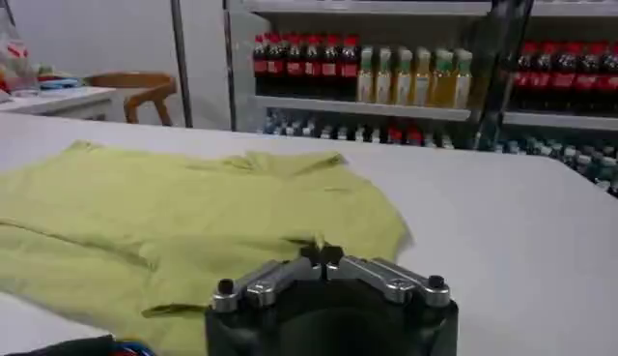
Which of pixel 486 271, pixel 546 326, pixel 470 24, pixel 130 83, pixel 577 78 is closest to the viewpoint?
pixel 546 326

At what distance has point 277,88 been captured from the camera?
136.4 cm

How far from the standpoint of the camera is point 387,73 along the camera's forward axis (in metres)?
1.228

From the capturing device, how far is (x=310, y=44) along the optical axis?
127.2 cm

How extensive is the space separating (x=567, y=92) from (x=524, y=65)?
0.186 meters

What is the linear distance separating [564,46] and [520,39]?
256mm

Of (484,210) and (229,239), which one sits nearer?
(229,239)

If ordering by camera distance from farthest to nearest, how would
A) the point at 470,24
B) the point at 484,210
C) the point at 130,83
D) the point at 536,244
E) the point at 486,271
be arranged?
the point at 130,83 > the point at 470,24 > the point at 484,210 > the point at 536,244 > the point at 486,271

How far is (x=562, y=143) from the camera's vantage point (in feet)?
4.273

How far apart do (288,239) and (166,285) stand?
4.32 inches

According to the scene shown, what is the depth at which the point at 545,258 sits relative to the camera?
0.963 ft

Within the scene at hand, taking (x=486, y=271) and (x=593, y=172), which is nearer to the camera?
(x=486, y=271)

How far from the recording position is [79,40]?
209.0cm

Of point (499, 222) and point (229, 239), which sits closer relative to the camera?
point (229, 239)

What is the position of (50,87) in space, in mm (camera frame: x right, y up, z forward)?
(-877, 322, 1058)

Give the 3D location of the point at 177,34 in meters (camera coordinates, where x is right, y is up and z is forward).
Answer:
(-0.815, 0.898, 1.907)

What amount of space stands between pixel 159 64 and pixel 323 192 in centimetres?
204.7

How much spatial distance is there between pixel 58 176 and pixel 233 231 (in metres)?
0.293

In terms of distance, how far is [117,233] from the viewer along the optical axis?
30.7cm

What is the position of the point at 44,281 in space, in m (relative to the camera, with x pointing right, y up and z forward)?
(-0.211, -0.076, 0.249)

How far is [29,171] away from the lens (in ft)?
1.451

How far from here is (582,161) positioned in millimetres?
1201

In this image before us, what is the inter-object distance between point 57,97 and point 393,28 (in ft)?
4.379
